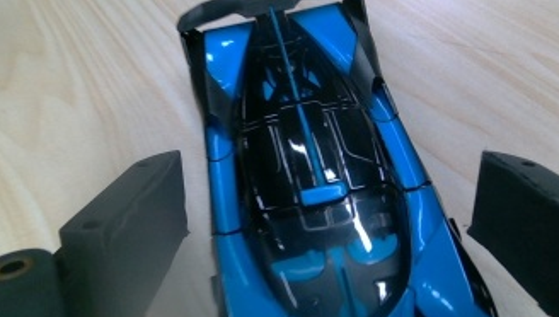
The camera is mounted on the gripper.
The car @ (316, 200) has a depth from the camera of 10.0cm.
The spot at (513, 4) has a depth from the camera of 16.6cm.
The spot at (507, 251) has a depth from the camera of 8.2cm.
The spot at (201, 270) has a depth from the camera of 12.3cm.
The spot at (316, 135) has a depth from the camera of 9.1cm.
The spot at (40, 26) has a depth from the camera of 19.2cm.
